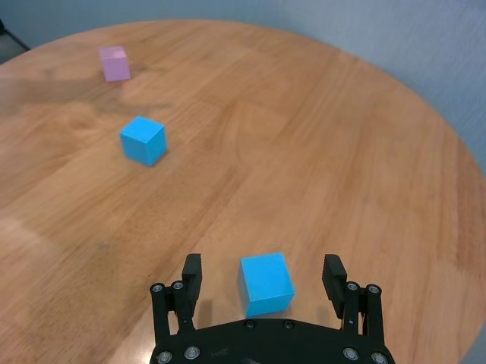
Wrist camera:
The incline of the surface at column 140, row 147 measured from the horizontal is 89°.
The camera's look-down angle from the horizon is 48°.
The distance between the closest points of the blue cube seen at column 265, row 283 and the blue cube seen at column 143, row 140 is 13.6 centimeters.
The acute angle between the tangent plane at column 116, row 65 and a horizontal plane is 89°.
